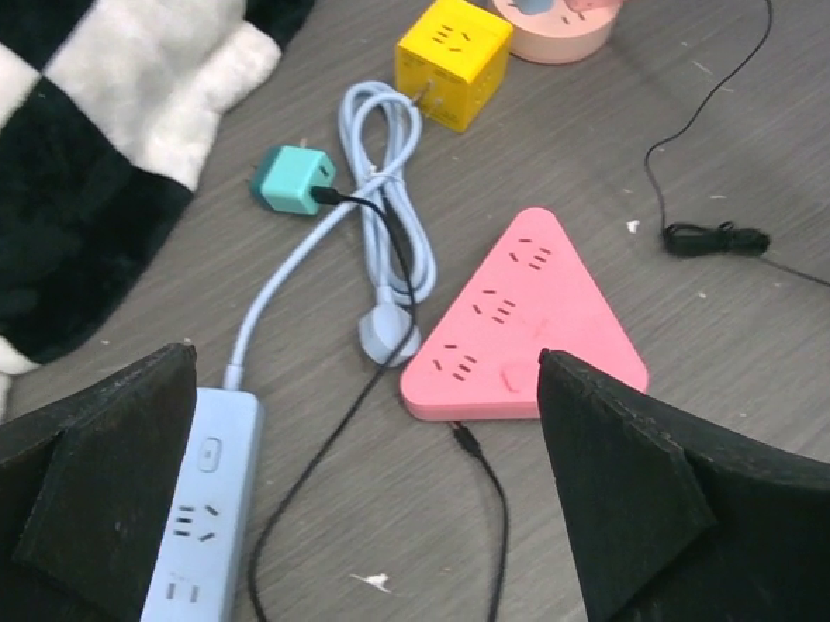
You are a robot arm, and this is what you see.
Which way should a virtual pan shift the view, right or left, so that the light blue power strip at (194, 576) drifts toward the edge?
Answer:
right
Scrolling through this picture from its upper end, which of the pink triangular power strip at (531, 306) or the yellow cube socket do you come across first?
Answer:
the yellow cube socket
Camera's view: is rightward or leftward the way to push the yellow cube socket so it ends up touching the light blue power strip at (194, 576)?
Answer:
leftward
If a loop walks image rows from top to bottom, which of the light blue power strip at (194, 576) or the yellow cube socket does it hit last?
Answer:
the light blue power strip
